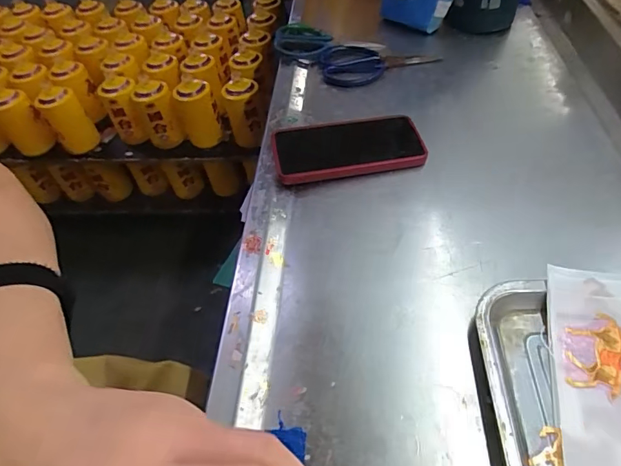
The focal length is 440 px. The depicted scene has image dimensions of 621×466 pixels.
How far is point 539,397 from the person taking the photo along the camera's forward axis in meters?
0.32

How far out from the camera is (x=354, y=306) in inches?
15.03

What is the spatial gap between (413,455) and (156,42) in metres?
1.21

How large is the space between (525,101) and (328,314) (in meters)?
0.40

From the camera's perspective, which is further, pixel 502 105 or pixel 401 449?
pixel 502 105

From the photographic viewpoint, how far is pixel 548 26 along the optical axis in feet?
2.45

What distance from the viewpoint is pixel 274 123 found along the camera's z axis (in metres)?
0.54

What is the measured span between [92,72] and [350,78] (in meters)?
0.85

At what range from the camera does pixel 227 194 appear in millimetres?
1285

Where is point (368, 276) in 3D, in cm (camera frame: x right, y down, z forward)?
(5.3, 3.9, 39.5)

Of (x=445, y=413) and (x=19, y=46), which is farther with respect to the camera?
(x=19, y=46)

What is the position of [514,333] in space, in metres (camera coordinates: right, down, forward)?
(0.167, 0.081, 0.352)

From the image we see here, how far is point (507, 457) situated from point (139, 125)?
1.06m

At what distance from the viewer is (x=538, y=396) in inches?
12.75

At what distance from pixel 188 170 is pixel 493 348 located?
102.8cm

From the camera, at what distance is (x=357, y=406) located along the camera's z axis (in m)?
0.33

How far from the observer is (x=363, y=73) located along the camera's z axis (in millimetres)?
611

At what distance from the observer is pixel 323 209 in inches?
17.59

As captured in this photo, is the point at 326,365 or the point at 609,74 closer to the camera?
the point at 326,365

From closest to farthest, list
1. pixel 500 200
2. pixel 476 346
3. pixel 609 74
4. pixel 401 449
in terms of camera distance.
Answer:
pixel 401 449
pixel 476 346
pixel 500 200
pixel 609 74

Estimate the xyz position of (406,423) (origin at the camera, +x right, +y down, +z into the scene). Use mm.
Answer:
(70, 135, 322)

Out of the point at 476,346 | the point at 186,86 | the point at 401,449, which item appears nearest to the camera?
the point at 401,449

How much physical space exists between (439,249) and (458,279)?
3.3 centimetres
